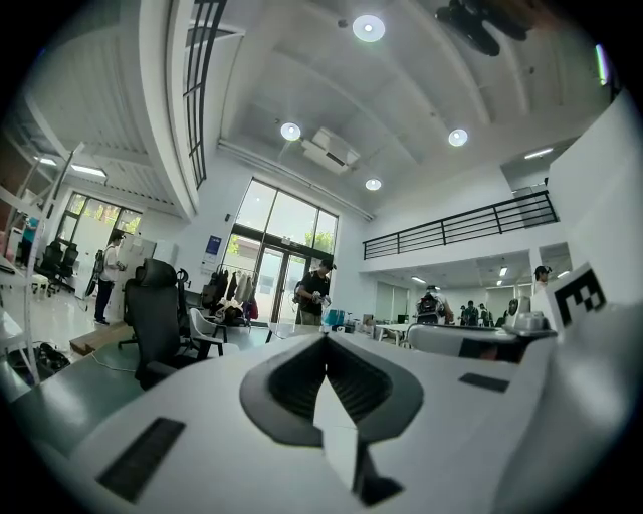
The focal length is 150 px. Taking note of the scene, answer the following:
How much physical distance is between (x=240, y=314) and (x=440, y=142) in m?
7.673

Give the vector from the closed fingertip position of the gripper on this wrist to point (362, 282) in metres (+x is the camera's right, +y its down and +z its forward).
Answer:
(1.539, 0.822, 5.664)

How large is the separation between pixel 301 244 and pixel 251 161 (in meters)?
3.016

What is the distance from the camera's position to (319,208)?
5612 mm

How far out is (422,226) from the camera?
4.110 meters

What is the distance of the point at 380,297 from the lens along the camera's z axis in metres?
6.326

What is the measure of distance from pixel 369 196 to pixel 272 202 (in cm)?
410.3

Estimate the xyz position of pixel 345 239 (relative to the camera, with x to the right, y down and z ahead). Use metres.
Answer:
(0.856, -0.784, 5.657)

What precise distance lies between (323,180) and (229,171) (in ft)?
10.310

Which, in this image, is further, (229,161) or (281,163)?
(281,163)

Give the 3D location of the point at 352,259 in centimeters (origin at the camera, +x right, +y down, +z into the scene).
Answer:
(112.4, -2.5, 567.7)

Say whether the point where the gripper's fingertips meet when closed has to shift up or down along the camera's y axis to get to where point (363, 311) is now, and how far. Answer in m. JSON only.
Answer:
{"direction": "down", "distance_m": 1.952}

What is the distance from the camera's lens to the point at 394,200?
530.7cm

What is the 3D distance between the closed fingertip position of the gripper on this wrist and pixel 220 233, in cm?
426.6

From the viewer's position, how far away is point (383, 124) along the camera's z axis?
3.359 metres

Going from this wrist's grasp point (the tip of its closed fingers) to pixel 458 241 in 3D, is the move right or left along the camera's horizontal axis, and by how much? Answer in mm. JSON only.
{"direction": "right", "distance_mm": 3518}

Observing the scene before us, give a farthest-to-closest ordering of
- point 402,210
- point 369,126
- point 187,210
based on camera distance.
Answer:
point 402,210
point 369,126
point 187,210

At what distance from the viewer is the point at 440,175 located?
12.616ft

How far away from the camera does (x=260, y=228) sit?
4237 mm

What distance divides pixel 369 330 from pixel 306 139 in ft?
21.750

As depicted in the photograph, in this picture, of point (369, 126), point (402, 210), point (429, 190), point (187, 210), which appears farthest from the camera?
point (402, 210)

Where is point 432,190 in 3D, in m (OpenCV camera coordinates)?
(3.582, -2.285, 4.065)

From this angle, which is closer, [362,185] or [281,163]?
[281,163]

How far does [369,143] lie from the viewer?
4.033 meters

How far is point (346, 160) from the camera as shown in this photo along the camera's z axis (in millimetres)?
3794

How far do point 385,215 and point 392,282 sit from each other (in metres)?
3.012

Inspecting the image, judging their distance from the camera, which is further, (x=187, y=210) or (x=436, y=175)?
(x=436, y=175)
